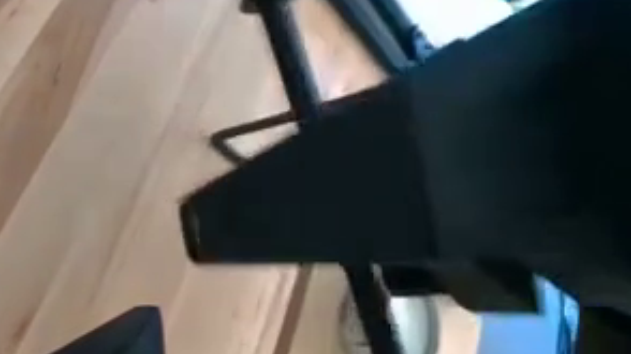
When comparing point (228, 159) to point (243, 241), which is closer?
point (243, 241)

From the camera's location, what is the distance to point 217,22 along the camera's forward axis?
0.59 m

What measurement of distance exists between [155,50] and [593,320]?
473 mm

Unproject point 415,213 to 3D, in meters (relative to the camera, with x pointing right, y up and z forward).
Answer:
(0.016, -0.006, 0.111)

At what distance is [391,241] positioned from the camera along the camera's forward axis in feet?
0.36

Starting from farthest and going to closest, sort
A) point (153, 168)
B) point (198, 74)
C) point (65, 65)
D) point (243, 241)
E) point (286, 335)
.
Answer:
point (198, 74)
point (153, 168)
point (65, 65)
point (286, 335)
point (243, 241)

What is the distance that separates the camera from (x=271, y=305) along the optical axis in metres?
0.58

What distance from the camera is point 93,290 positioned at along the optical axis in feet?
1.49

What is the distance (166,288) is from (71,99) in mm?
147

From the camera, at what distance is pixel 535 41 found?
11.6cm

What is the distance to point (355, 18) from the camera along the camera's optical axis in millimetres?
740

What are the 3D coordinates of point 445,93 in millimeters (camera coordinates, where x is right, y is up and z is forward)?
(21, 13, 113)

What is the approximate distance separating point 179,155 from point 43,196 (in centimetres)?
11.9

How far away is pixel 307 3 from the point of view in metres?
0.69

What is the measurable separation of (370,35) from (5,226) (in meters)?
0.46

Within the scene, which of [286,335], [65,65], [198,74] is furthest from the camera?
[198,74]

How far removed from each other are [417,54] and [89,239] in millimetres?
477

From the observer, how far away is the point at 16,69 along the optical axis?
440mm

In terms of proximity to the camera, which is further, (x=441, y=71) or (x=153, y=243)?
(x=153, y=243)

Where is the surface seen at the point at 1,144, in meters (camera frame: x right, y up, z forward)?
(-0.191, 0.019, 0.423)

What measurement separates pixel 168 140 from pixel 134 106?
3.7 centimetres

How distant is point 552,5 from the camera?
0.12m

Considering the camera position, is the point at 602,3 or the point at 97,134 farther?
the point at 97,134
